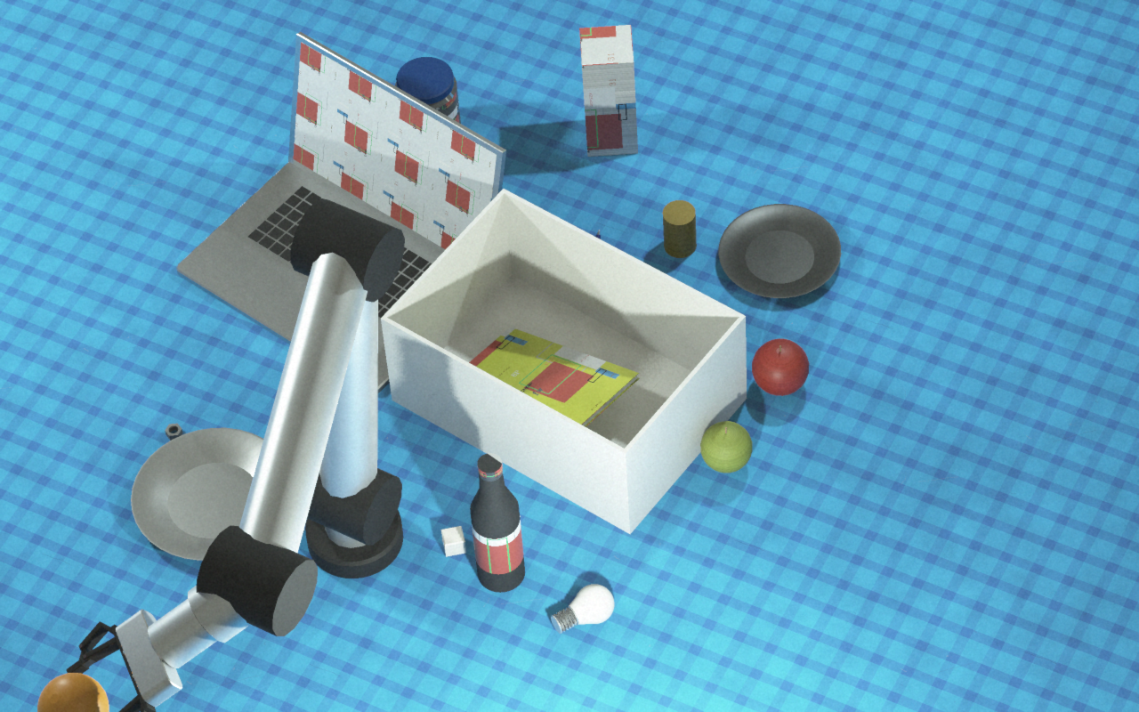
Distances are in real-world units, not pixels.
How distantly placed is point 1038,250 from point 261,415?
41.41 inches

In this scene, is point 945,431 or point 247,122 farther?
point 247,122

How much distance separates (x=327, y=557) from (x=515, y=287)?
50.8 cm

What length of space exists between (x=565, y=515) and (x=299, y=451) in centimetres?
63.0

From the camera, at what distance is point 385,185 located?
16.268 ft

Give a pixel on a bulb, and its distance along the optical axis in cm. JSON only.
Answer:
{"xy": [585, 609], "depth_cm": 455.3}

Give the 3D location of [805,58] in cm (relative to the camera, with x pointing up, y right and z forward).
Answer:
(41.4, 32.8, 515.5)

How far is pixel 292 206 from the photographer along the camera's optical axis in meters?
5.014

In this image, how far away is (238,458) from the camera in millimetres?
4761

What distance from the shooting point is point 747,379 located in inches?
189.44

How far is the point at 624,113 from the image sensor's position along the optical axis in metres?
4.995

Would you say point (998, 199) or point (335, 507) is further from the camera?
point (998, 199)

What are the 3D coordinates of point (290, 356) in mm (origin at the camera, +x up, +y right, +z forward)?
(-1, -318, 4222)

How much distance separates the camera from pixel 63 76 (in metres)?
5.199

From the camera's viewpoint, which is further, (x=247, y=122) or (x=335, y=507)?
(x=247, y=122)

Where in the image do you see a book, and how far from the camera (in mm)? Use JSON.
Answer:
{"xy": [555, 374], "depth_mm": 4769}

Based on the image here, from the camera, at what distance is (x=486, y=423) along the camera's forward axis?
4.702 metres

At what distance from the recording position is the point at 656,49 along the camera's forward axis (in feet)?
16.989

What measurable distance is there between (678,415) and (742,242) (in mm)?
404
